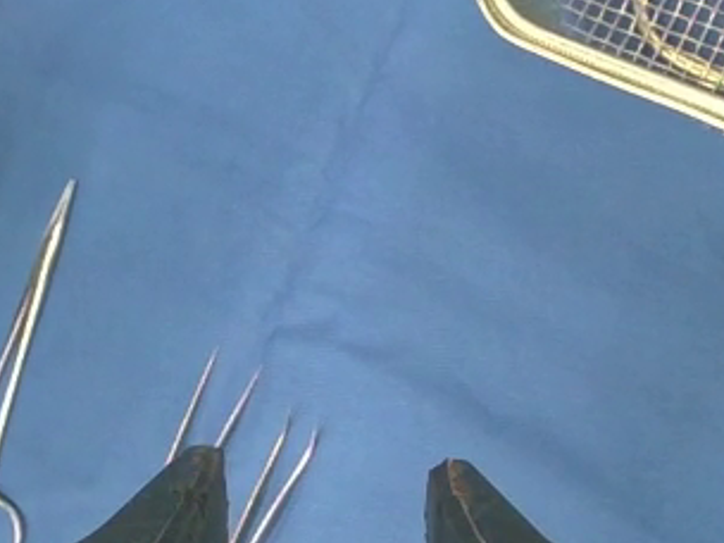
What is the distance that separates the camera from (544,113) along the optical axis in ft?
1.065

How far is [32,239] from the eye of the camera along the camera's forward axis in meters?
0.409

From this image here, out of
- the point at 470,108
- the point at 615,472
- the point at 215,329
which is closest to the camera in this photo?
the point at 615,472

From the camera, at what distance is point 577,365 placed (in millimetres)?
315

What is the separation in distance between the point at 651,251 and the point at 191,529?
225 mm

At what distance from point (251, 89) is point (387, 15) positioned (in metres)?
0.055

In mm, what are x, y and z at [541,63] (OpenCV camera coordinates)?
(55, -64, 326)

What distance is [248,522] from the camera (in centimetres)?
36.0

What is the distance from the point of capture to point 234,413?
1.197 ft

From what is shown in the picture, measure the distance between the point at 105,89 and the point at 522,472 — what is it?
213 millimetres

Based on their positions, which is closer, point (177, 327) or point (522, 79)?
point (522, 79)

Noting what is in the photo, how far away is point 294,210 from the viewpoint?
1.181 feet

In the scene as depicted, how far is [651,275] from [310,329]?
0.377ft

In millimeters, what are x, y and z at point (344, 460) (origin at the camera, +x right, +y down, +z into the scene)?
(-6, 64, 346)

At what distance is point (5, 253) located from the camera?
0.415 meters

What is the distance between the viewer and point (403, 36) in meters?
0.346

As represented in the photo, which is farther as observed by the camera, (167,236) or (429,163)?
(167,236)

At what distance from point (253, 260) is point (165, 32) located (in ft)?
0.307

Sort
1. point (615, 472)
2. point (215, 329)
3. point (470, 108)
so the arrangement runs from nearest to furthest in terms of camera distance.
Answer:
1. point (615, 472)
2. point (470, 108)
3. point (215, 329)

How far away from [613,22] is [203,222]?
0.511ft

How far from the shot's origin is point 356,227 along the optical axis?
349mm

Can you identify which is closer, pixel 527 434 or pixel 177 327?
pixel 527 434

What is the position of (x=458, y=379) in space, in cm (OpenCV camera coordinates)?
(3.1, 3.5, 33.0)
